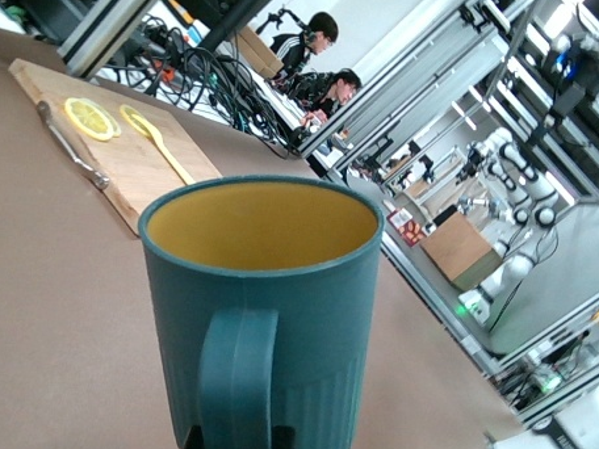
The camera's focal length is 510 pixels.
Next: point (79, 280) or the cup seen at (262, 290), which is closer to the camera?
cup seen at (262, 290)
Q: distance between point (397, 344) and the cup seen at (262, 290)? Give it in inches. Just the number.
38.6
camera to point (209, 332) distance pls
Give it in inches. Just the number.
4.9
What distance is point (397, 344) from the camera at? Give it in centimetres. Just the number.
105.6
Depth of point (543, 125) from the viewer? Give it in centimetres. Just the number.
98.9
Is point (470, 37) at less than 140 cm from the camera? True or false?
false
